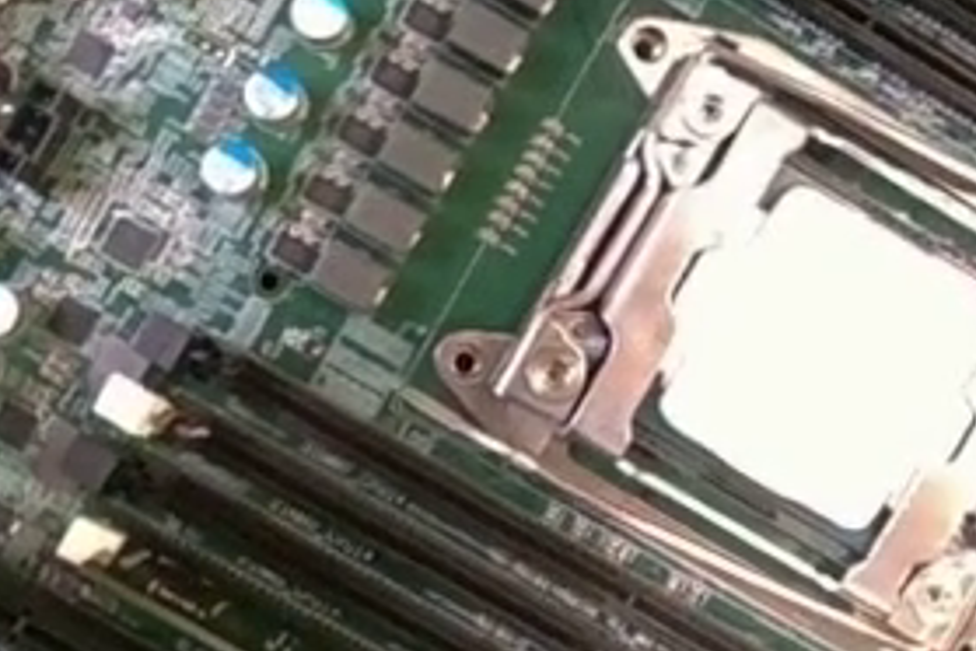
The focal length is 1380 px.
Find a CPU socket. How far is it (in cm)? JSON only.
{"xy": [816, 351], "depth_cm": 20.9}
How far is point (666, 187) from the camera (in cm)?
21.0
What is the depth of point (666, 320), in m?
0.208
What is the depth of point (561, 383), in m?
0.209
